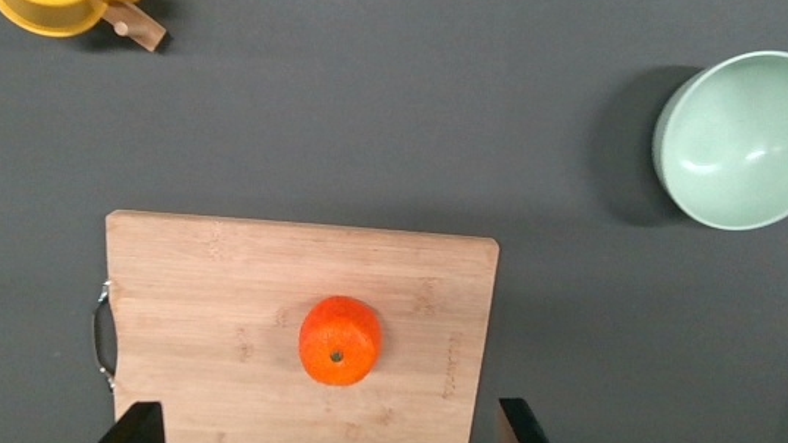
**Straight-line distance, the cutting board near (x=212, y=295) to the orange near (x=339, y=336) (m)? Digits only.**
0.13

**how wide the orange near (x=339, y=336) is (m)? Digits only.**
0.06

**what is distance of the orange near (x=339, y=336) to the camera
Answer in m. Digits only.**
0.44

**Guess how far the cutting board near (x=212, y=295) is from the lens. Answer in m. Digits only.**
0.49

